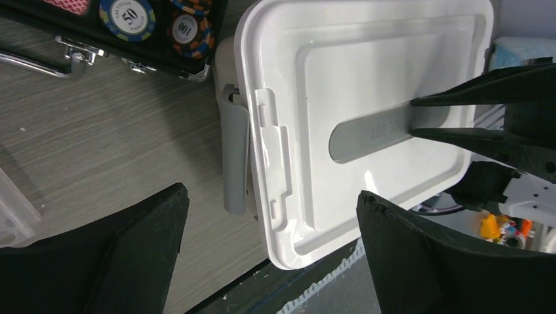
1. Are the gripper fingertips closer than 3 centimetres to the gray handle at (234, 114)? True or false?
false
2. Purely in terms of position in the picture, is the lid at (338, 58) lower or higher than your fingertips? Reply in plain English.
In the picture, the lid at (338, 58) appears higher than the fingertips.
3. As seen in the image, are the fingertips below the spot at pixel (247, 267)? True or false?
False.
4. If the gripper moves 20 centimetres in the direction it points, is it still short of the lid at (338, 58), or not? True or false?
false
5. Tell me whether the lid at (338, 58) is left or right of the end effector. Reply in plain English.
Horizontally, the lid at (338, 58) is offset from the gripper to the right.
